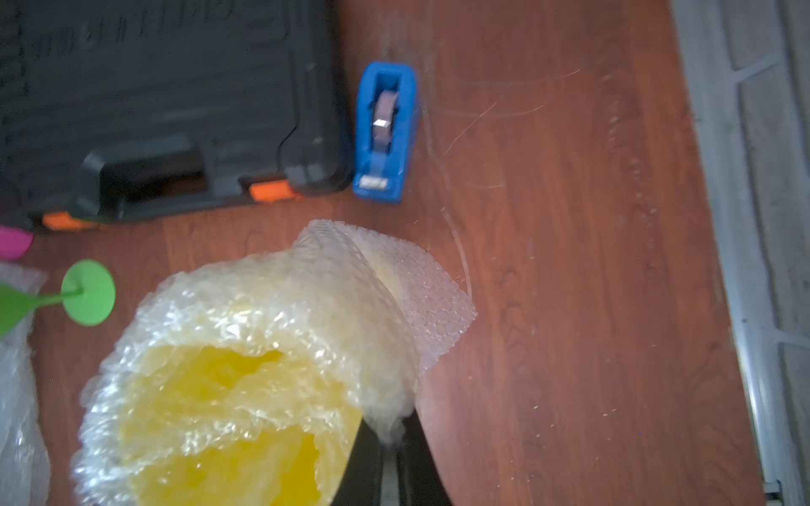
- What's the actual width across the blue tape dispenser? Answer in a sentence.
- My estimate is 2.3 in.
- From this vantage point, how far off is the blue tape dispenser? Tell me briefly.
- Around 10.5 in.
